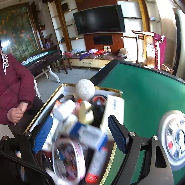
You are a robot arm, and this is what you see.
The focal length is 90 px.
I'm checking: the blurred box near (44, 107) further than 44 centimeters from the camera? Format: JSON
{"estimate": false}
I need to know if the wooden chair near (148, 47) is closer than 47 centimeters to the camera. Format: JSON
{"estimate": false}
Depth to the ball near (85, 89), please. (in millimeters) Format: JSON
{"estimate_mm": 245}
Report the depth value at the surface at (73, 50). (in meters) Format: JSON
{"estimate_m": 2.233}
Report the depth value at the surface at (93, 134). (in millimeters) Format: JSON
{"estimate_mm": 139}
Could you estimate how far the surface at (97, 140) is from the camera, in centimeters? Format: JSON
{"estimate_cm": 13.0}
